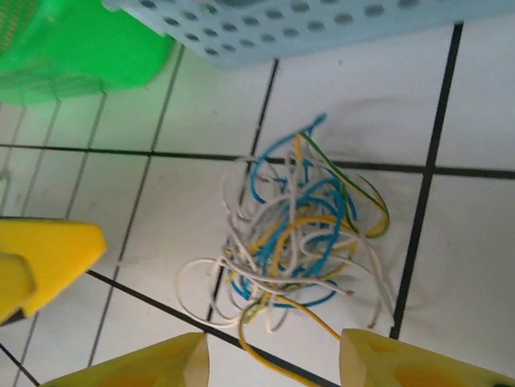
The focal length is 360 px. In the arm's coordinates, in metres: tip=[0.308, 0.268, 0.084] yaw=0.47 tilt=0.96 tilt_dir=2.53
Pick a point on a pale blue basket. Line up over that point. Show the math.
Pale blue basket: pixel (337, 20)
Where the gripper would land: (371, 347)
Offset right in the picture ≈ 0.011 m (measured parallel to the ground, though from here the point appears left of the landing spot)
Offset up in the picture ≈ 0.145 m
Picture right, in the arm's axes = (cos(yaw), sin(yaw)) = (cos(0.47), sin(0.47)) = (0.892, 0.453)
Picture up, in the arm's axes = (-sin(yaw), cos(yaw)) = (-0.453, 0.892)
Move = offset right × picture right + offset up × picture up = 0.011 × (0.892, 0.453) + 0.145 × (-0.453, 0.892) = (-0.056, 0.134) m
Goal = tip + move = (0.308, 0.268) + (-0.056, 0.134) = (0.252, 0.402) m
Distance to move = √((-0.056)² + 0.134²) = 0.145 m
Already lined up (within 0.02 m)? 0.145 ≥ 0.02, so no
